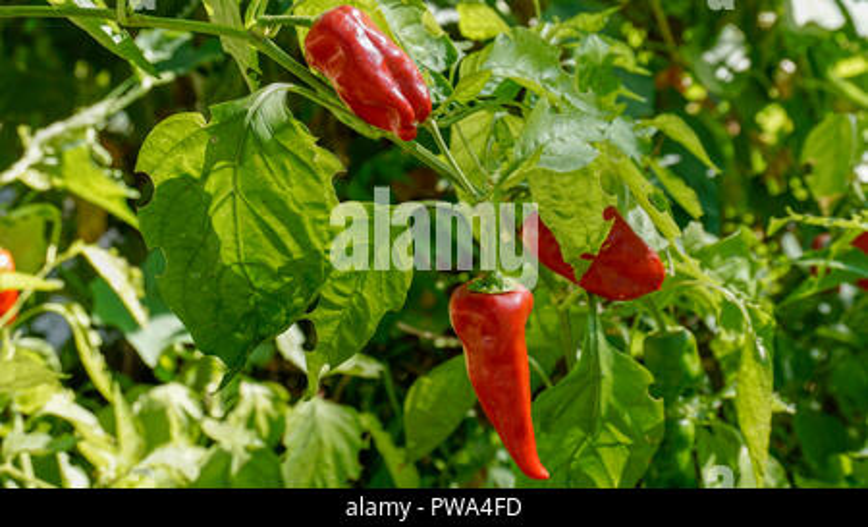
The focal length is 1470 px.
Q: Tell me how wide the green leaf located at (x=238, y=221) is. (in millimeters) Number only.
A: 89
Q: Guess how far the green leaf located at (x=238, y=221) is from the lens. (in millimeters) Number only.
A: 694
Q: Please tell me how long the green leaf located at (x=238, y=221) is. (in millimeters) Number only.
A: 125
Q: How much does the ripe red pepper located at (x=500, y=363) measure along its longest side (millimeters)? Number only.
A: 108
